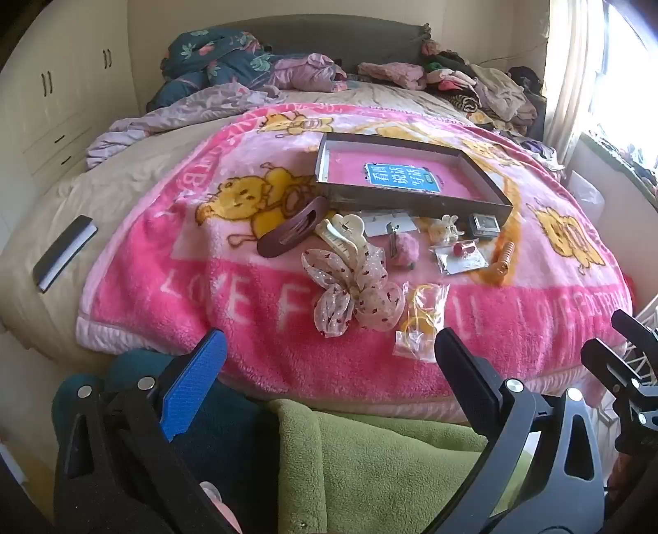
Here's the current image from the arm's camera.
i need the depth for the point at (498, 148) 63.6 centimeters or so.
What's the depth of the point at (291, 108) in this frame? It's 69.3 centimeters away.
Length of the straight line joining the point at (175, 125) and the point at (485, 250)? Looks like 105.2 centimeters.
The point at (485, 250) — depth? 30.4 centimeters, roughly.
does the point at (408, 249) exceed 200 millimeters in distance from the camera yep
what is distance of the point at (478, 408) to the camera Approximately 6.5 centimeters.
